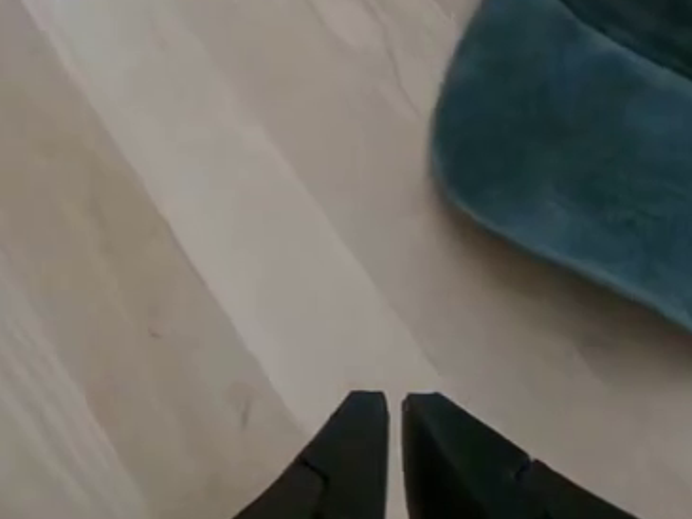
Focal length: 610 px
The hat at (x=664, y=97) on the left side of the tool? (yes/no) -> No
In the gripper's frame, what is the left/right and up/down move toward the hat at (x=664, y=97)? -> 99 mm right, 48 mm up
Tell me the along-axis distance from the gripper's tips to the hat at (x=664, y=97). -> 116 mm
